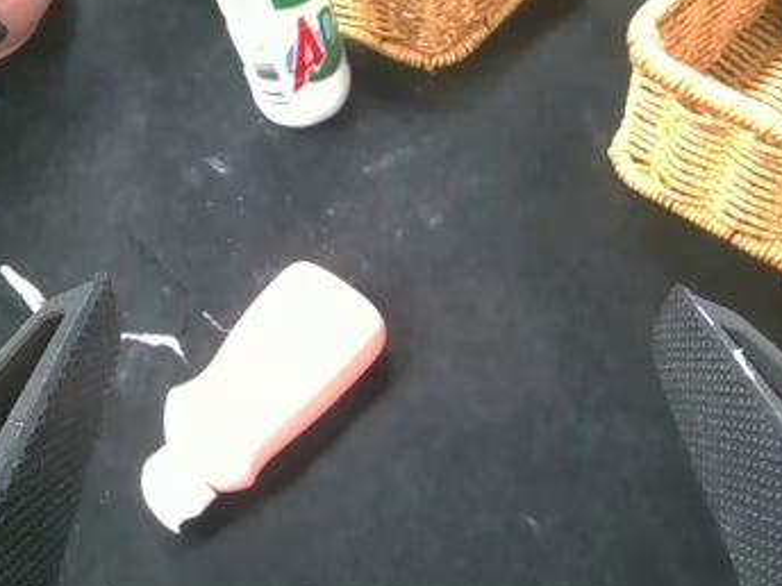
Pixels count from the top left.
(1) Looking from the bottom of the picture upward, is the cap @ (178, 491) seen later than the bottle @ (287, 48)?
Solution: no
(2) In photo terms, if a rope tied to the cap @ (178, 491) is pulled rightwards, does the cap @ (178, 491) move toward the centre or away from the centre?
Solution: toward the centre
